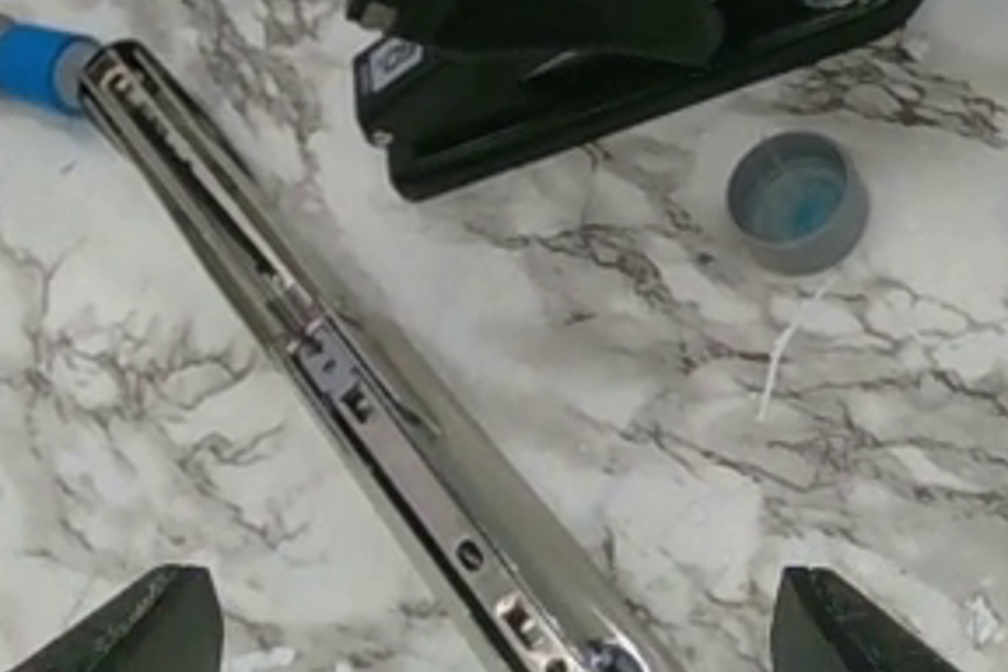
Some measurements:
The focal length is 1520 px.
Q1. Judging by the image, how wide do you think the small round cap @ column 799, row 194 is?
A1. 3.0 centimetres, roughly.

